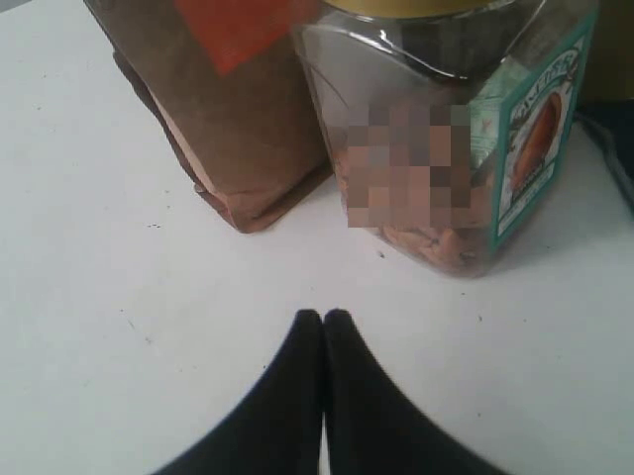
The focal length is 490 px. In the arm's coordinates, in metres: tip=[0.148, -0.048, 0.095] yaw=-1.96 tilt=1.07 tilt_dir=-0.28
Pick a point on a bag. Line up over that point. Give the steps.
Bag: pixel (212, 66)
Spot straight below the gripper: (368, 458)
Offset right in the image ~ -0.049 m
Offset up in the image ~ 0.136 m
Image right, in the arm's axes = (cos(yaw), sin(yaw)) = (cos(-1.96), sin(-1.96)) = (-0.379, -0.925)
Image up, in the arm's axes = (-sin(yaw), cos(yaw)) = (0.925, -0.379)
Move = offset right * image right + offset up * image up = -0.049 * (-0.379, -0.925) + 0.136 * (0.925, -0.379) = (0.144, -0.006) m
New position = tip + move = (0.148, -0.048) + (0.144, -0.006) = (0.292, -0.054) m
Length of the move = sqrt(0.144**2 + (-0.006)**2) = 0.144 m
Lined up already (within 0.02 m)? 0.144 >= 0.02, so no
